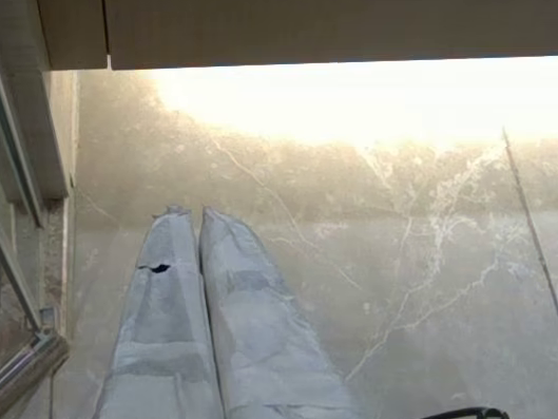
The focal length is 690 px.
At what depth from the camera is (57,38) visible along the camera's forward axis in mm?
611

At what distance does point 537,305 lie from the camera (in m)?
0.829

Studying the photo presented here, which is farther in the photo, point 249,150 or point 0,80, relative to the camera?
point 249,150

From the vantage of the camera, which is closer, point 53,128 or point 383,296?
point 53,128

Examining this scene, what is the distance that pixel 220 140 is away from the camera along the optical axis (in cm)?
87.5

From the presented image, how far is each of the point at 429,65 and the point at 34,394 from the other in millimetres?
667

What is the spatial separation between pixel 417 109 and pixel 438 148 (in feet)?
0.206

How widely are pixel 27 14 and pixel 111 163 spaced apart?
318 mm

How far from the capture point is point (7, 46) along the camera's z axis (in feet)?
1.784

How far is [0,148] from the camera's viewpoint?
22.44 inches

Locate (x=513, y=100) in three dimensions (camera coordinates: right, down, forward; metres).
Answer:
(0.293, -0.138, 0.986)

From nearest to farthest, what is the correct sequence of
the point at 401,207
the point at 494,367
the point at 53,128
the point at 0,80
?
the point at 0,80 → the point at 53,128 → the point at 494,367 → the point at 401,207

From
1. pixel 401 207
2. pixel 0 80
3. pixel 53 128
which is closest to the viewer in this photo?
pixel 0 80

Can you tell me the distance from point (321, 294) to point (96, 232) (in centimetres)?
26.6

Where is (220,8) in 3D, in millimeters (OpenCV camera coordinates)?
(-54, -175, 618)

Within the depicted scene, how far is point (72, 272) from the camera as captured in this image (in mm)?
738

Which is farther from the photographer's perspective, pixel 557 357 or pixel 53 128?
pixel 557 357

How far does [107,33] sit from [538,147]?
0.585 metres

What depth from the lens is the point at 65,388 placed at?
0.668 meters

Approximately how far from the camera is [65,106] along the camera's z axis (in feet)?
2.377

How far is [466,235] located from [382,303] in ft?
0.462

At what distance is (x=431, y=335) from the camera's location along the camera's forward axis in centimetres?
79.0

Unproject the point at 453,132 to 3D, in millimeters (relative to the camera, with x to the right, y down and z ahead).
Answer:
(211, -95, 943)
